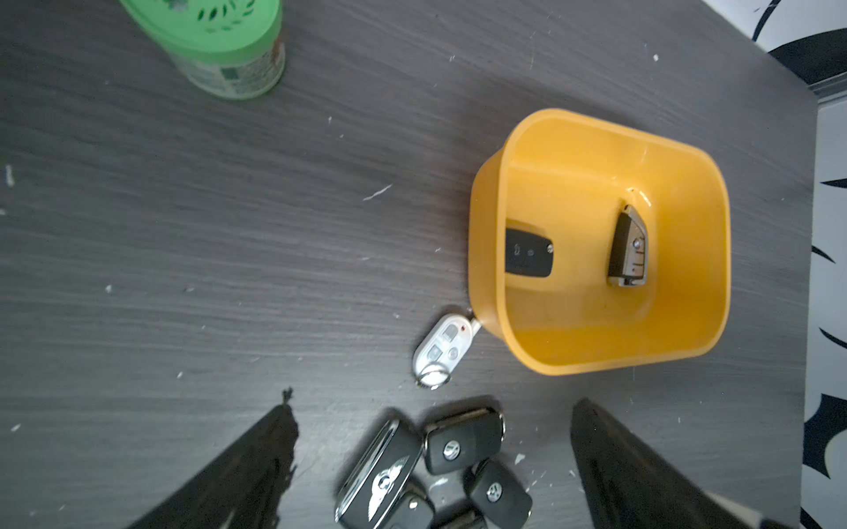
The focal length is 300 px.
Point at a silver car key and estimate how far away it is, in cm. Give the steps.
Position in the image: (439, 353)
Edges: (425, 338), (460, 359)
Size in the image = √((460 - 425)² + (359 - 338)²) = 41 px
Actual size ≈ 3.2 cm
Distance from the camera = focal length × actual size / size in the image = 300 × 3.2 / 41 = 23.4 cm
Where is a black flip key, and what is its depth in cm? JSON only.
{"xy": [463, 437], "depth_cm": 22.0}
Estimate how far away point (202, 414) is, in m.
0.177
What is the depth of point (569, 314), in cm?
27.1
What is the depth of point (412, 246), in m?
0.227
